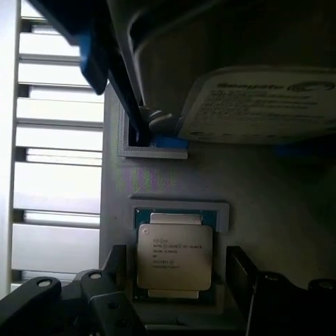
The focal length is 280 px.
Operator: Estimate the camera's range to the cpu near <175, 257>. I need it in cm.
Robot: 15.1 cm
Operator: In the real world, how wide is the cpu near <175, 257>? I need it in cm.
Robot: 4.1 cm
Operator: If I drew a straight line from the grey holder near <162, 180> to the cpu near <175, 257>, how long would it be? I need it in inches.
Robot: 1.8 in
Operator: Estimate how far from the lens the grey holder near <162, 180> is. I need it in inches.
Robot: 6.5 in
